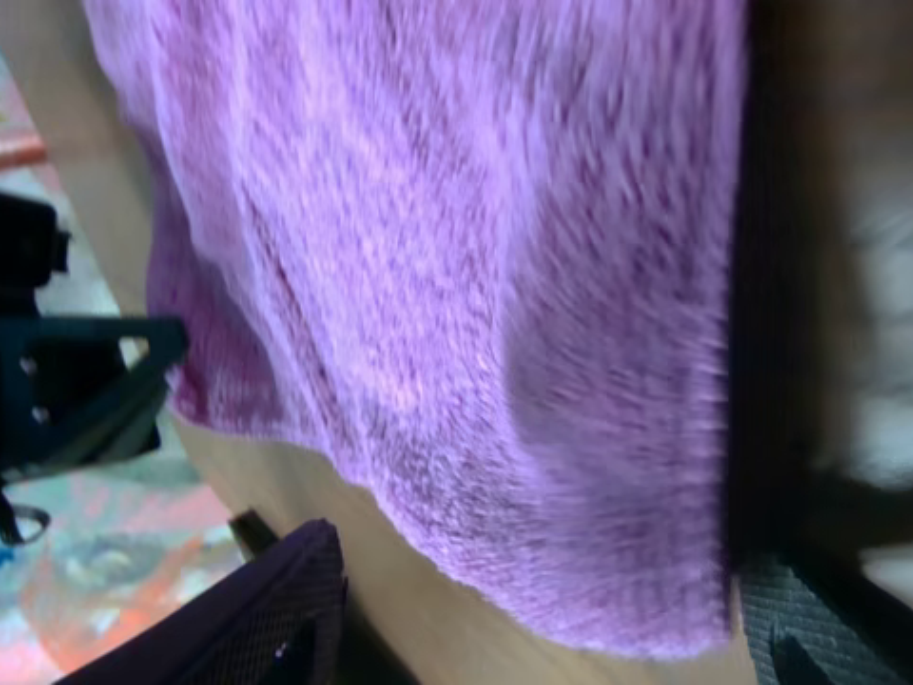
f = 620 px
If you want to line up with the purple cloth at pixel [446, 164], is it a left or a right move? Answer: left
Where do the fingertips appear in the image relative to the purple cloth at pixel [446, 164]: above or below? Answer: below
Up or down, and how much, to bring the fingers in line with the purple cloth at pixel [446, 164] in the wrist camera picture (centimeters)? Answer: up by 5.4 cm
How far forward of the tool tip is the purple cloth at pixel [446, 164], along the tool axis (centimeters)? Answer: 4.3 cm
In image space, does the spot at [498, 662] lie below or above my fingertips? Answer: below
